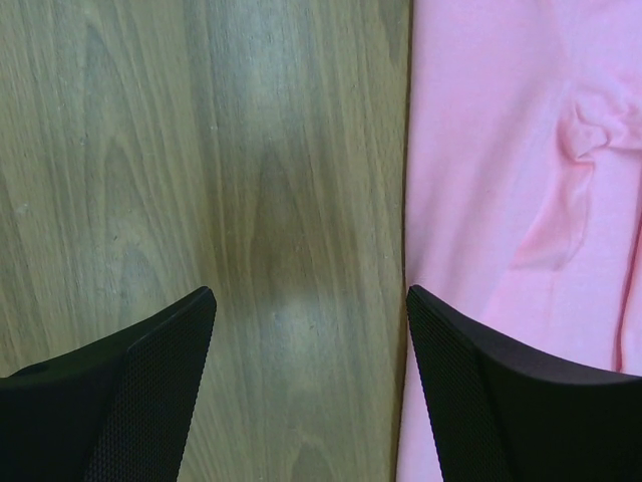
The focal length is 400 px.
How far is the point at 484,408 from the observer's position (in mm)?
80

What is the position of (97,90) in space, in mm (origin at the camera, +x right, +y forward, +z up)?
(-94, 163, 64)

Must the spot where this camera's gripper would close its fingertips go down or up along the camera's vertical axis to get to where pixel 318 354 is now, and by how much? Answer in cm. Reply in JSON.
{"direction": "down", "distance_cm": 3.8}

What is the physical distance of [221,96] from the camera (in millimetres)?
174

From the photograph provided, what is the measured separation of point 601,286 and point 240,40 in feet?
0.793

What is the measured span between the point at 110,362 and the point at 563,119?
23.3 cm

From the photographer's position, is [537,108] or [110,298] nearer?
[110,298]

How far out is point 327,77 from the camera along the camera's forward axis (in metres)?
0.182

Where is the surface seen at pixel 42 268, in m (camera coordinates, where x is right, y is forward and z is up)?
(-0.122, 0.171, -0.011)

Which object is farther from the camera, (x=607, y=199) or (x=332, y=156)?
(x=607, y=199)

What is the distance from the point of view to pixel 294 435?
8.34 inches

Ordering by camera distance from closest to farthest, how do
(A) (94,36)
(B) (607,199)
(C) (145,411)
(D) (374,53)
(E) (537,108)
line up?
(C) (145,411) < (A) (94,36) < (D) (374,53) < (E) (537,108) < (B) (607,199)

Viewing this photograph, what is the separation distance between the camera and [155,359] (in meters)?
0.099

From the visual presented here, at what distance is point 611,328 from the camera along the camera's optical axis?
0.801 ft

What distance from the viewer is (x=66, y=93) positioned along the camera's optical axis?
16.1 cm

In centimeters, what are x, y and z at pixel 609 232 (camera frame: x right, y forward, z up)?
(16.7, 22.9, 0.7)

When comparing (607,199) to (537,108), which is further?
(607,199)

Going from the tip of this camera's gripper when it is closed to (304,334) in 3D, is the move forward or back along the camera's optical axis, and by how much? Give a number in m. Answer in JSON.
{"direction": "forward", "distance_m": 0.053}

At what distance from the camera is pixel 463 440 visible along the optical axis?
0.092 meters

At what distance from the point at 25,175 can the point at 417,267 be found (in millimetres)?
183

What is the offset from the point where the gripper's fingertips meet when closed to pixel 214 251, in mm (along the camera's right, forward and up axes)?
(-46, 36, 16)

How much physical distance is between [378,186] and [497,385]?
13.4cm

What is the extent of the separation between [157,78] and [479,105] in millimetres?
152

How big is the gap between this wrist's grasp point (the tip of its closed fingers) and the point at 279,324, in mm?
56

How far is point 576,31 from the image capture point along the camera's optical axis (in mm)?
199

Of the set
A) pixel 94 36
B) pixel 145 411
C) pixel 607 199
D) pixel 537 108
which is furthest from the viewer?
pixel 607 199

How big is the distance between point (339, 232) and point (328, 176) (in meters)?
0.028
